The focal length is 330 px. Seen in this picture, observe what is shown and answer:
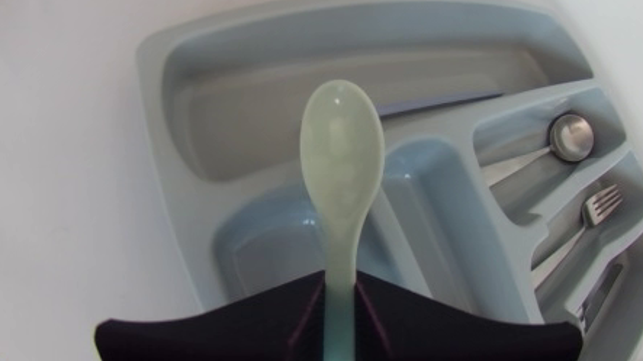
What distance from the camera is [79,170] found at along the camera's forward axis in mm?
129

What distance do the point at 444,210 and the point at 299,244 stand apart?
68 mm

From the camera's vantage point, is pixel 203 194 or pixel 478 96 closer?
pixel 203 194

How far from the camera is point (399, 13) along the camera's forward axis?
0.574 ft

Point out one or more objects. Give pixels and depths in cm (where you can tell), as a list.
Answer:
- fork [601,206]: 22.0 cm
- metal spoon [568,131]: 22.5 cm
- organizer [183,77]: 14.8 cm
- pale green spoon [344,164]

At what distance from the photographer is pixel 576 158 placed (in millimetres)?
225

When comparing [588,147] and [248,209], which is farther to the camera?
[588,147]

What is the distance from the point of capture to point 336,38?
6.94 inches

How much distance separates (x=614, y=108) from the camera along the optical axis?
20.9 cm

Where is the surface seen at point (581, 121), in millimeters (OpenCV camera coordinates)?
(233, -57, 227)

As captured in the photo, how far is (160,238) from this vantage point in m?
0.131

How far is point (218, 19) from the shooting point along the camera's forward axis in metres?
0.136

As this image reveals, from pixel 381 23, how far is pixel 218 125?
0.110 m

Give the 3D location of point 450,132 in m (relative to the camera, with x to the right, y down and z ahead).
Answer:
(0.057, -0.022, 0.138)

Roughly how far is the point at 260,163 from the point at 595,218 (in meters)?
0.279

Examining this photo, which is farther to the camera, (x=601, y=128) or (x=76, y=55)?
(x=601, y=128)

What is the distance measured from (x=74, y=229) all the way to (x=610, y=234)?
1.173ft

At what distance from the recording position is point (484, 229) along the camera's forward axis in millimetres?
130
